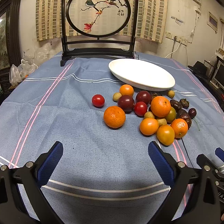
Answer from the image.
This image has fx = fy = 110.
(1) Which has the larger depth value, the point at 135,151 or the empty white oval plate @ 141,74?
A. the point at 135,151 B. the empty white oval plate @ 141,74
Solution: B
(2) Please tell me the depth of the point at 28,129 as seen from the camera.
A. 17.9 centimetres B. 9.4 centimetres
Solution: A
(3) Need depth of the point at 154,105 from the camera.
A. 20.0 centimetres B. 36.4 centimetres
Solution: A
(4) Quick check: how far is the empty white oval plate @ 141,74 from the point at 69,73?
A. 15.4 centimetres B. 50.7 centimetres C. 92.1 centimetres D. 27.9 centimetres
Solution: D
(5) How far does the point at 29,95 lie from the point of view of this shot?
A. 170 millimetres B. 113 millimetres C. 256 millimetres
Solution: C
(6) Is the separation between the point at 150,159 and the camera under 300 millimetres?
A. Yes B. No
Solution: A
